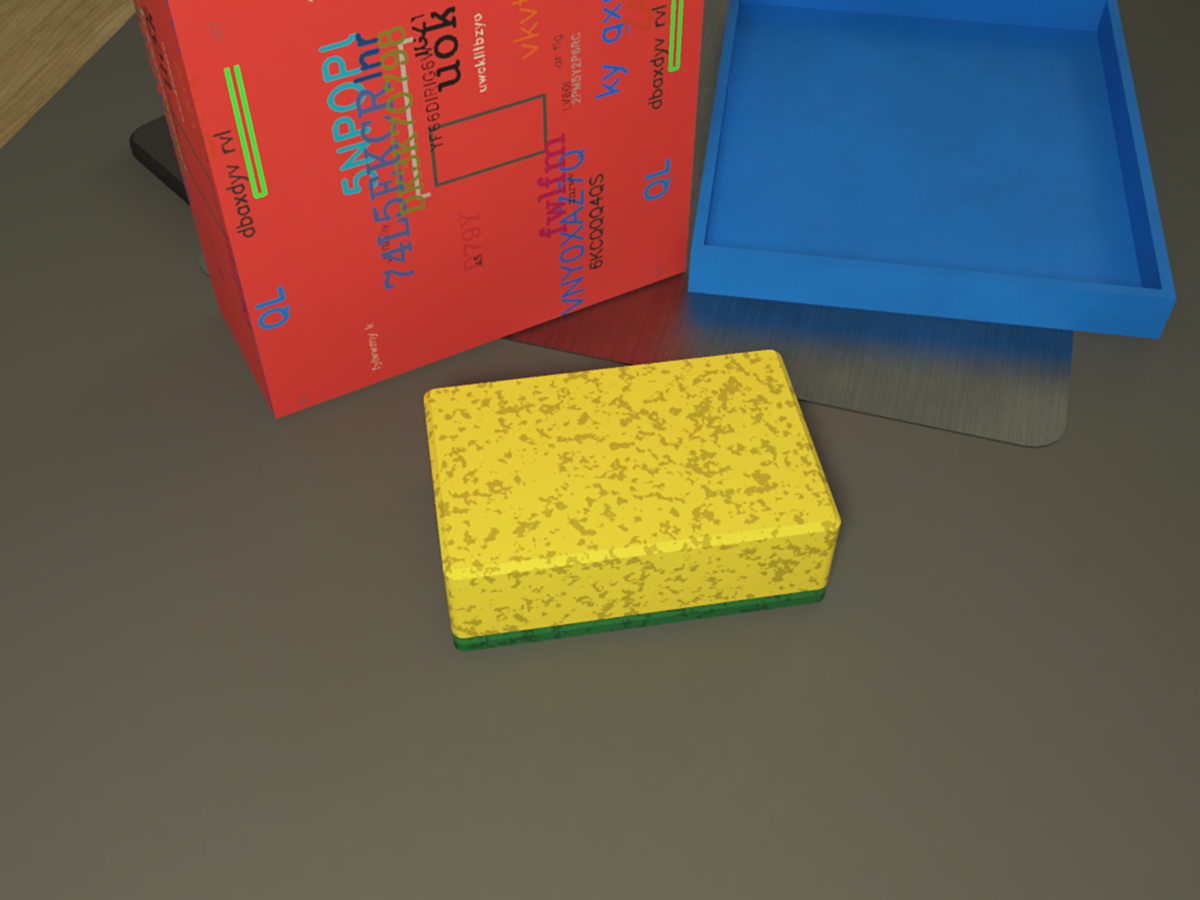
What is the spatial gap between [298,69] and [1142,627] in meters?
0.287

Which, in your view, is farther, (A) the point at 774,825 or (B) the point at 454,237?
(B) the point at 454,237

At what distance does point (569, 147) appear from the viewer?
1.409 ft

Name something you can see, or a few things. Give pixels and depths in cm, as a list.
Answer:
- sponge (626, 499): 37.9 cm

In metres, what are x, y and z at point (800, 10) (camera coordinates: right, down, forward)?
(0.090, -0.198, 0.611)

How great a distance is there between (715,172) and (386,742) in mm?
261

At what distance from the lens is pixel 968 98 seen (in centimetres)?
56.6

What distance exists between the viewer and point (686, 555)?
1.221 ft

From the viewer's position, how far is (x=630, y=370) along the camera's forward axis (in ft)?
1.353

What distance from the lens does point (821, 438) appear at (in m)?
0.445

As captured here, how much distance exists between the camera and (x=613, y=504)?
0.378m

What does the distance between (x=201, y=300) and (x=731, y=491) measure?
0.721ft

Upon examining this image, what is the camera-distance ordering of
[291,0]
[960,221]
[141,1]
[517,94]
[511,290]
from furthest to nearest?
1. [960,221]
2. [511,290]
3. [517,94]
4. [141,1]
5. [291,0]

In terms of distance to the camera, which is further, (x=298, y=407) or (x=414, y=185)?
(x=298, y=407)

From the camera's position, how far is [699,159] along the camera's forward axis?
0.543 meters

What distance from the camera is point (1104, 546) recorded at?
41.6 centimetres

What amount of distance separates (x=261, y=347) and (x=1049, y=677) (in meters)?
0.256

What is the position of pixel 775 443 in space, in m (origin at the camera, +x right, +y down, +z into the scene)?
(0.051, -0.002, 0.393)
